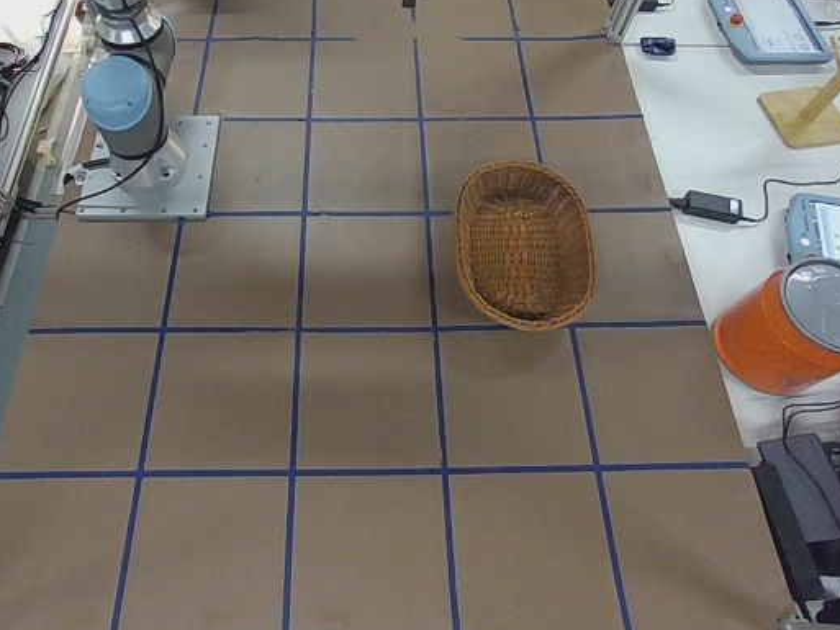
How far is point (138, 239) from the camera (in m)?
1.155
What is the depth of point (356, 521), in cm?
91.2
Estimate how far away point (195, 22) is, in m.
1.455
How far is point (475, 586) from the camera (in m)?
0.870
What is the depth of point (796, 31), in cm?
149.4
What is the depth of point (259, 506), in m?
0.922
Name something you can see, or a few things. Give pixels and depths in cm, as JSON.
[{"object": "woven wicker basket", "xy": [524, 229], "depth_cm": 114.1}, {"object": "black power brick", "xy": [693, 202], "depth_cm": 126.6}, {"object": "small blue device", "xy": [654, 45], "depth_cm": 149.5}, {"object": "orange bucket with lid", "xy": [804, 324], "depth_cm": 91.9}, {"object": "wooden stand", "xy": [804, 117], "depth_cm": 136.9}, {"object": "black laptop case", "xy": [826, 503], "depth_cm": 90.1}]
